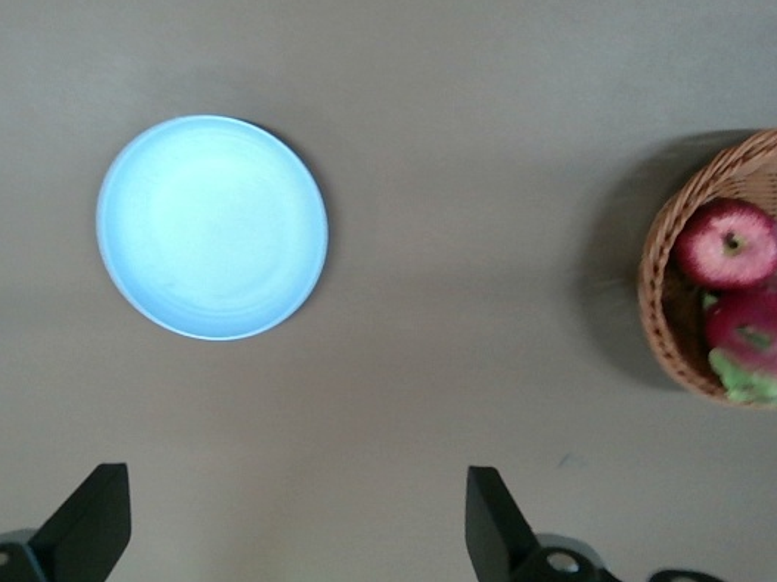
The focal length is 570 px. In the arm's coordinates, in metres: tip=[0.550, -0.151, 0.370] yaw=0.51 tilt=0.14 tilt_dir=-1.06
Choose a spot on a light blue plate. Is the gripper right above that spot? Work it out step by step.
Light blue plate: pixel (213, 226)
Where the gripper would land: (321, 261)
Error right in the picture ≈ -0.098 m
Error up in the picture ≈ 0.032 m
Picture right, in the arm's axes = (cos(yaw), sin(yaw)) = (cos(0.51), sin(0.51)) = (0.873, 0.488)
Picture up, in the arm's axes = (-sin(yaw), cos(yaw)) = (-0.488, 0.873)
Move = error right × picture right + error up × picture up = -0.098 × (0.873, 0.488) + 0.032 × (-0.488, 0.873) = (-0.101, -0.020) m
Goal = tip + move = (0.550, -0.151) + (-0.101, -0.020) = (0.449, -0.171) m
Distance to move = √((-0.101)² + (-0.020)²) = 0.103 m
Lined up (within 0.02 m)? 0.103 ≥ 0.02, so no
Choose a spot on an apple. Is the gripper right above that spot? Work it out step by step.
Apple: pixel (730, 246)
Where the gripper would land: (321, 261)
Error right in the picture ≈ 0.317 m
Error up in the picture ≈ 0.021 m
Picture right, in the arm's axes = (cos(yaw), sin(yaw)) = (cos(0.51), sin(0.51)) = (0.873, 0.488)
Picture up, in the arm's axes = (-sin(yaw), cos(yaw)) = (-0.488, 0.873)
Move = error right × picture right + error up × picture up = 0.317 × (0.873, 0.488) + 0.021 × (-0.488, 0.873) = (0.266, 0.173) m
Goal = tip + move = (0.550, -0.151) + (0.266, 0.173) = (0.816, 0.022) m
Distance to move = √(0.266² + 0.173²) = 0.317 m
Lined up (within 0.02 m)? 0.317 ≥ 0.02, so no
